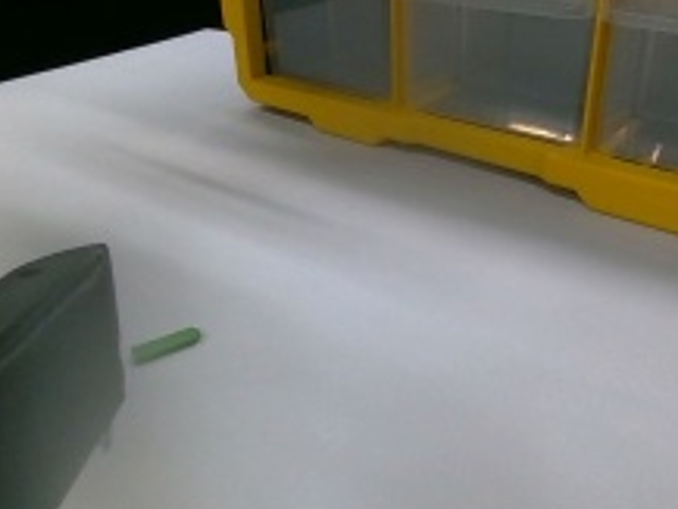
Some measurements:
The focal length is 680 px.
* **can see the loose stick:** true
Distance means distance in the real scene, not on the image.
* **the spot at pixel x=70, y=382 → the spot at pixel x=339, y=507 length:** 13 cm
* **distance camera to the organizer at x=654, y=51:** 29 cm
